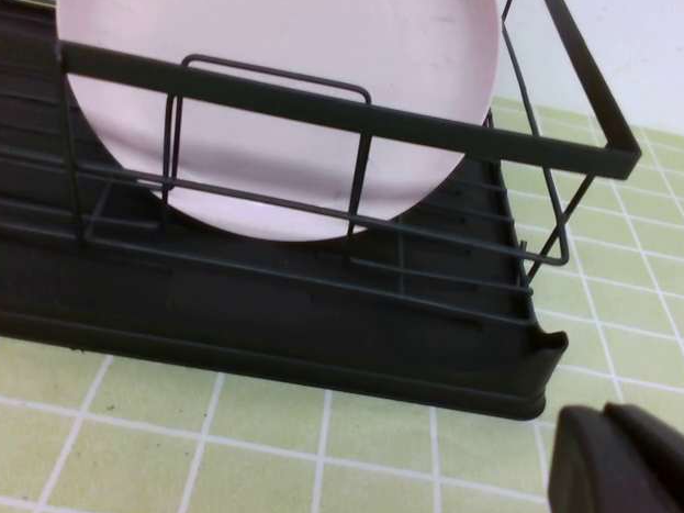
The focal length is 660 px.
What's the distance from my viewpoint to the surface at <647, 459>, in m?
0.095

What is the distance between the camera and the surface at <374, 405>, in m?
0.282

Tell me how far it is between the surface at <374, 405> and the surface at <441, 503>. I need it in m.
0.048

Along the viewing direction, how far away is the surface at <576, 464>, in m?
0.102

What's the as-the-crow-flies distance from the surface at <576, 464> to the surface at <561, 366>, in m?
0.236

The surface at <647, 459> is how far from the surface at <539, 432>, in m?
0.207

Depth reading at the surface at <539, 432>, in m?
0.292

